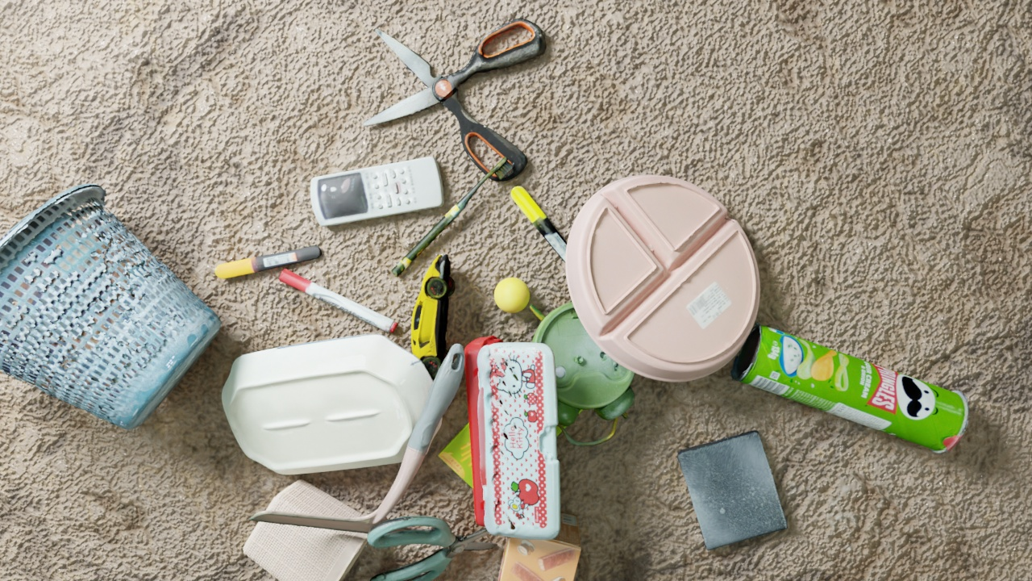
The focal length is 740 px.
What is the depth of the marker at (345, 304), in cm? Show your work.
Opposite edges: (280, 273), (395, 328)
Actual size across the view ≈ 14.8 cm
Size in pixels = sqrt((395 - 280)^2 + (328 - 273)^2) = 127 px
Distance = focal length * actual size / size in pixels = 740 * 14.8 / 127 = 86.2 cm
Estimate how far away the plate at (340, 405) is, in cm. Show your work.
Opposite edges: (223, 408), (433, 381)
Actual size across the view ≈ 23.4 cm
Size in pixels = sqrt((433 - 223)^2 + (408 - 381)^2) = 212 px
Distance = focal length * actual size / size in pixels = 740 * 23.4 / 212 = 81.7 cm
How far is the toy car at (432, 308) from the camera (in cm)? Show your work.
Opposite edges: (445, 254), (431, 376)
Actual size across the view ≈ 13.8 cm
Size in pixels = sqrt((445 - 431)^2 + (376 - 254)^2) = 123 px
Distance = focal length * actual size / size in pixels = 740 * 13.8 / 123 = 83.0 cm
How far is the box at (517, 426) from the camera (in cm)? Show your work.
Opposite edges: (508, 342), (516, 538)
Actual size across the view ≈ 20.7 cm
Size in pixels = sqrt((516 - 508)^2 + (538 - 342)^2) = 196 px
Distance = focal length * actual size / size in pixels = 740 * 20.7 / 196 = 78.2 cm
